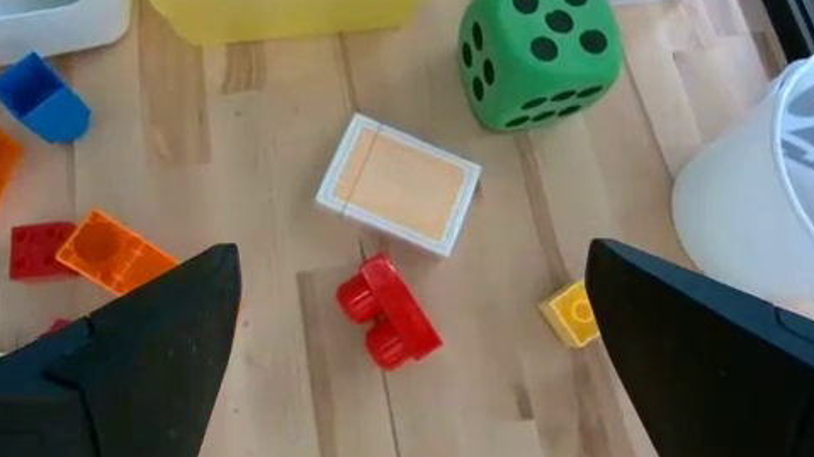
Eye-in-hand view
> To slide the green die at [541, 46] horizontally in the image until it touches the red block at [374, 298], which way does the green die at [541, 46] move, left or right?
left
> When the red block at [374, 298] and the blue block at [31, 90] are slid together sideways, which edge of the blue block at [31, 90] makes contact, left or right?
right
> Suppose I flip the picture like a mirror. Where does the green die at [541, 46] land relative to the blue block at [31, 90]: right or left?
left
